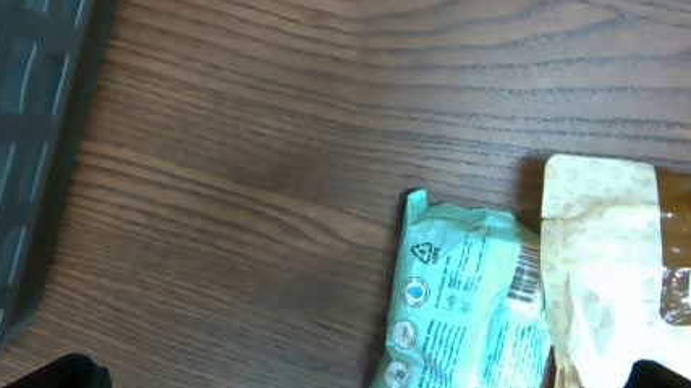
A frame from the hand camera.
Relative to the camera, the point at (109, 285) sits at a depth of 26.5 cm.
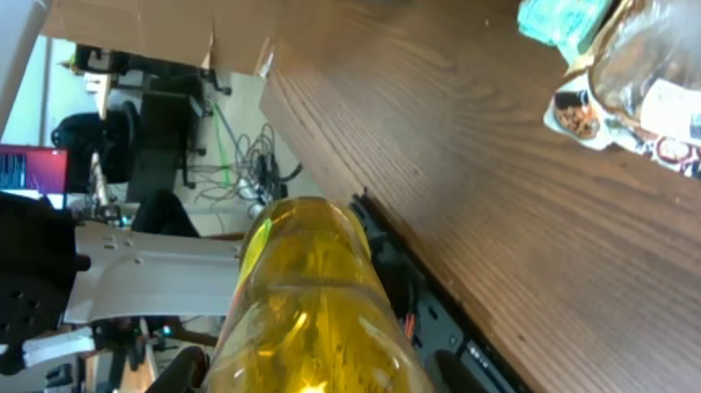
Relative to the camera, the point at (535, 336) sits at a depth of 47.0 cm.
